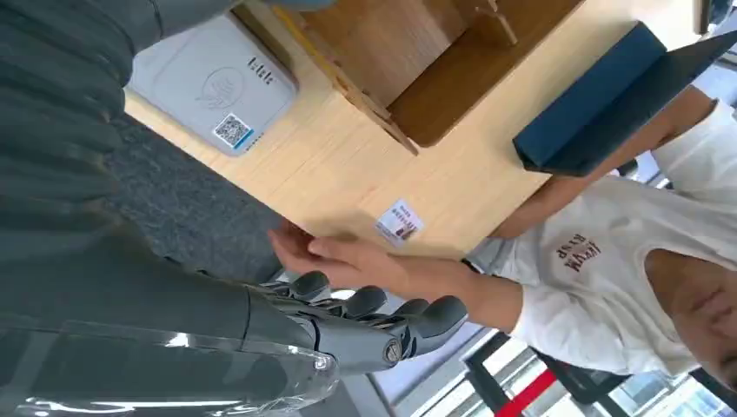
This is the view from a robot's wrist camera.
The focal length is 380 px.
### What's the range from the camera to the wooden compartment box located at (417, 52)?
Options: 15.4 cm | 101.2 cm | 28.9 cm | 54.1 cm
28.9 cm

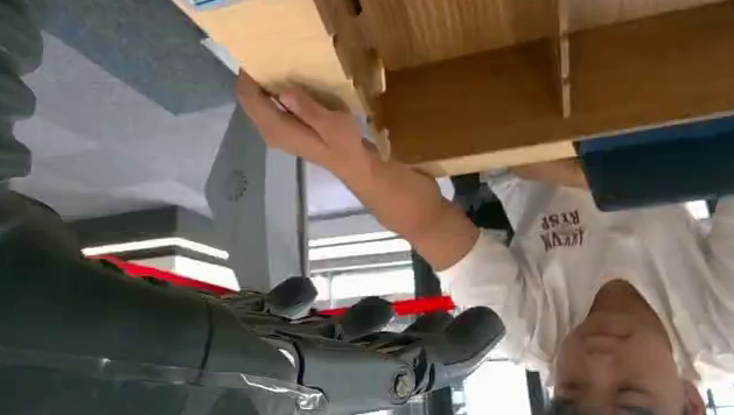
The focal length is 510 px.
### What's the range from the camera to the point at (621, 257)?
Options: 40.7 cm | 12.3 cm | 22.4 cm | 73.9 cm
73.9 cm

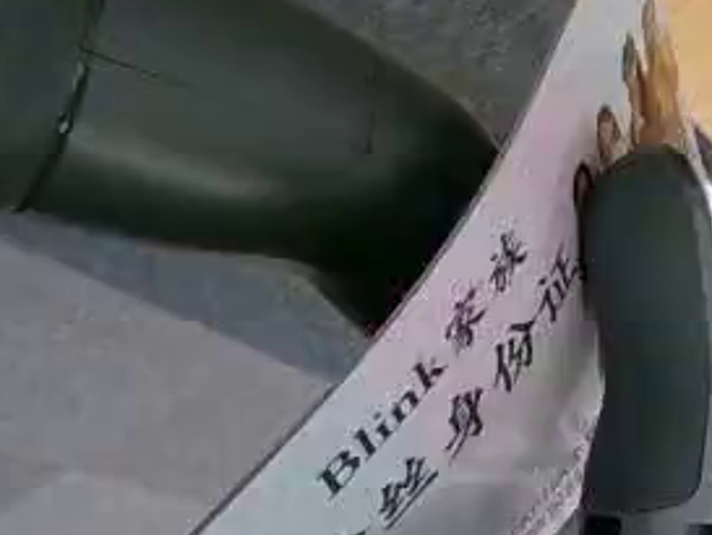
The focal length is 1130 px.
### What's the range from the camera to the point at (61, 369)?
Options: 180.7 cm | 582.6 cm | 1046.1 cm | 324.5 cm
180.7 cm

